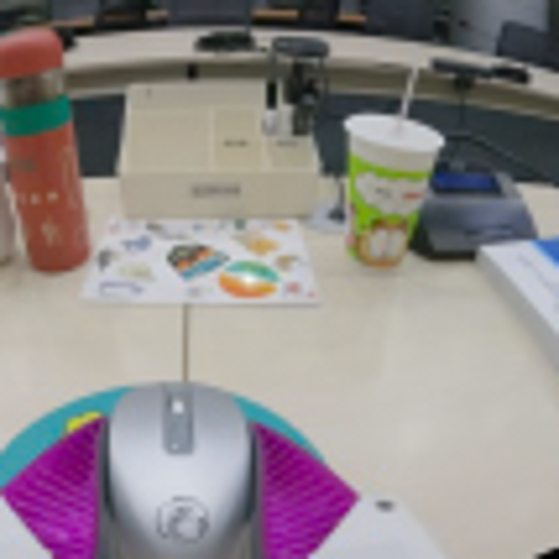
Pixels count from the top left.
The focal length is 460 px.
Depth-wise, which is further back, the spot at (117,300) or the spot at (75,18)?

The spot at (75,18).

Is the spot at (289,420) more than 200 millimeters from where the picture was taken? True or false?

True.

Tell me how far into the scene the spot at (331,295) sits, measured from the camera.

414 millimeters.

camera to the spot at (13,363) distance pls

307 millimeters.

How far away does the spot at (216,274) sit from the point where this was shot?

421 millimeters.

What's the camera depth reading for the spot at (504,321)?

401 millimeters.

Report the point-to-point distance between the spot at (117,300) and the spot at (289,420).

186 millimeters.

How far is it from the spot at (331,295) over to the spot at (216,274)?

107 millimeters.

